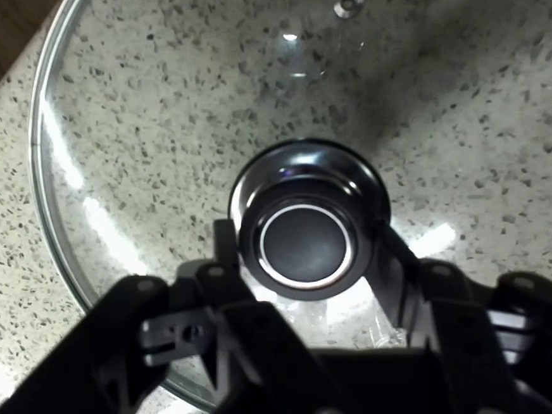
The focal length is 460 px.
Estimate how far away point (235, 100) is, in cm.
20.3
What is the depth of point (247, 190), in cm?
17.5
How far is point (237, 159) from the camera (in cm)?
21.2
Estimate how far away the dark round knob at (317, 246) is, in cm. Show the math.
Actual size ≈ 3.1 cm
Opposite edges: (259, 246), (351, 246)
Size in pixels = 351 - 259 = 92 px
Depth = focal length × actual size / size in pixels = 460 × 3.1 / 92 = 15.5 cm
